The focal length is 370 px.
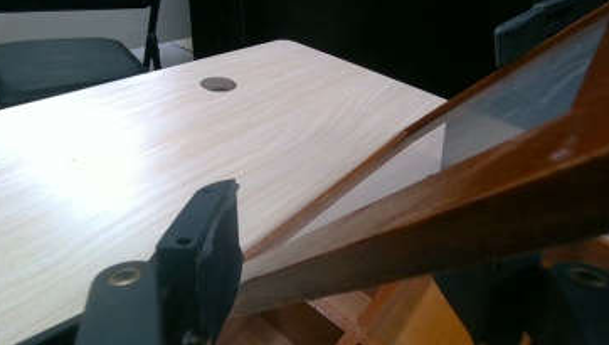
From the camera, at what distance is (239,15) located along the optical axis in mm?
1502

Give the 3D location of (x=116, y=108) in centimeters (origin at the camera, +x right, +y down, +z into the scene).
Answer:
(-21.9, -7.5, 42.1)

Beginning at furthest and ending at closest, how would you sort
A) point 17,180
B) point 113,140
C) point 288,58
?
point 288,58
point 113,140
point 17,180

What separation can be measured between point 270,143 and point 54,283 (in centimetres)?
23.9

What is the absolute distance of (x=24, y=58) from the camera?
0.980 metres

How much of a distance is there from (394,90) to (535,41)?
337mm

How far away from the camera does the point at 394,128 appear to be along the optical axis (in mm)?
479

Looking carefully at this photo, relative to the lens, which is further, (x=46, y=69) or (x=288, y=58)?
(x=46, y=69)

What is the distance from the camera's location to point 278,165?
37.7cm

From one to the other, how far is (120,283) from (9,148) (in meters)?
0.372

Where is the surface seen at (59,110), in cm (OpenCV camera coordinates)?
(-27.3, -6.9, 40.0)

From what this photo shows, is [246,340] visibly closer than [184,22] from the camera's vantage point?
Yes

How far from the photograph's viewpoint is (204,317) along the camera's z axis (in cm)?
7.4

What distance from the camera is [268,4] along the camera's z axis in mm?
1410

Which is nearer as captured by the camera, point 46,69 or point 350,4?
point 46,69

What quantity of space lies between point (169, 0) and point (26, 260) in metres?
1.799

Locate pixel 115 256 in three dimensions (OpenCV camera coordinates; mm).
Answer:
(-137, 61, 258)

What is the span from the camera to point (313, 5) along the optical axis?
49.59 inches

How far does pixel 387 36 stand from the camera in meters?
1.098

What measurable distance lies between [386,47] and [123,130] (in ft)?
2.990

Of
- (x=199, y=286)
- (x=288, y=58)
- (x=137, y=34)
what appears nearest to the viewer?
(x=199, y=286)

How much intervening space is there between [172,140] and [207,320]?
0.337m

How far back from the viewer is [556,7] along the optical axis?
245mm
